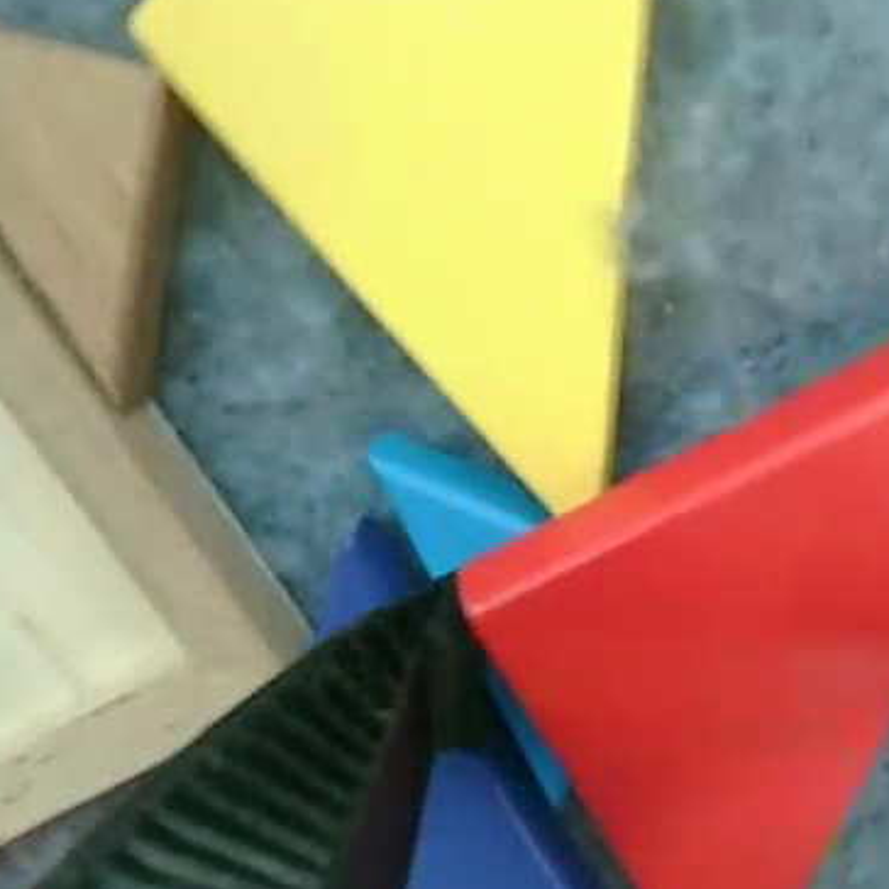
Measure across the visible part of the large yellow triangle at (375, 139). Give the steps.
Actual size ≈ 4.0 cm
Edges: (209, 125), (630, 161)
Apparent size = √((630 - 209)² + (161 - 125)²) = 423 px
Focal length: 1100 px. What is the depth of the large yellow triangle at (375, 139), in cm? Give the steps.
Depth = focal length × actual size / apparent size = 1100 × 4.0 / 423 = 10.4 cm
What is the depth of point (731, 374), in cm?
11.4
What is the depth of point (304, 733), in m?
0.09
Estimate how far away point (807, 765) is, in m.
0.12
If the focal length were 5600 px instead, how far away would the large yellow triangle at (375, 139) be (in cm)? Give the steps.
Depth = focal length × actual size / apparent size = 5600 × 4.0 / 423 = 53.0 cm
